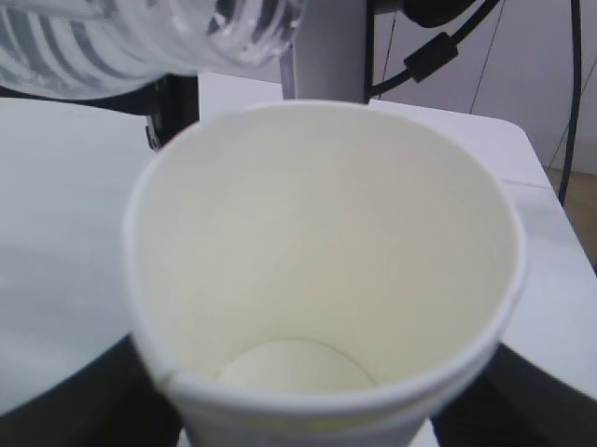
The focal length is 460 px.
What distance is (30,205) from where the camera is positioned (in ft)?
0.978

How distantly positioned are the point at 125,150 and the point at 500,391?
348 millimetres

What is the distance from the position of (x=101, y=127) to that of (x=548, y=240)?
0.362 meters

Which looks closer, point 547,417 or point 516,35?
point 547,417

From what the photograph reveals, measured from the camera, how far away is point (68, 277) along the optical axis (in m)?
0.249

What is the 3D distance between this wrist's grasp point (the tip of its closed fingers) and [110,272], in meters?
0.171

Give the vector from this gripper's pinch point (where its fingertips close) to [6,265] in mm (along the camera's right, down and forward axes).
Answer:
(-161, 0, 131)

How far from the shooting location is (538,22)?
134.2 cm

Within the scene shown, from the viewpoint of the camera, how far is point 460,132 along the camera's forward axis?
453 mm

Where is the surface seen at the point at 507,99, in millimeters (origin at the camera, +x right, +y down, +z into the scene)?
(670, -350, 1480)

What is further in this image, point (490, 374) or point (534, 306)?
point (534, 306)

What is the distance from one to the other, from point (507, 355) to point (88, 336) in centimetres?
19.3

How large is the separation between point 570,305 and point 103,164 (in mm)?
326

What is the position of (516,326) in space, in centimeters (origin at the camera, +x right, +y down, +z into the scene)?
(11.6, 6.3, 24.6)

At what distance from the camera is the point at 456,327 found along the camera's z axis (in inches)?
3.55

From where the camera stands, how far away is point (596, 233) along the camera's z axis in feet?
4.721

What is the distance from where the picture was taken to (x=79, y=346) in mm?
213

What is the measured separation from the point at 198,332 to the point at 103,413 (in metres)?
0.039

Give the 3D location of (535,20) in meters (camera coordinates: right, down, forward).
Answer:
(0.687, -0.546, 1.341)

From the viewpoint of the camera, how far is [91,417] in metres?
0.068

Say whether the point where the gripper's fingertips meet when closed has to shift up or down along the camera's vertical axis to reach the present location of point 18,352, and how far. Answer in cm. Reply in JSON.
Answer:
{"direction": "down", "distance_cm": 3.3}

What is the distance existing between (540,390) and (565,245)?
0.275 metres

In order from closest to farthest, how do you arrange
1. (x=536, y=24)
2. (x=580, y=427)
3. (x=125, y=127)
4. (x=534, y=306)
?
(x=580, y=427), (x=534, y=306), (x=125, y=127), (x=536, y=24)

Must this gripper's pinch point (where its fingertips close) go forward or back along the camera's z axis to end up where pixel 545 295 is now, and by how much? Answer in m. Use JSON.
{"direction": "forward", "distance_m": 0.148}

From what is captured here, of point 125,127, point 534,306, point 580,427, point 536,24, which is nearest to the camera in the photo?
point 580,427

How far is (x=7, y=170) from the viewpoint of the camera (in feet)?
1.082

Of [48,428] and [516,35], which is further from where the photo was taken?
[516,35]
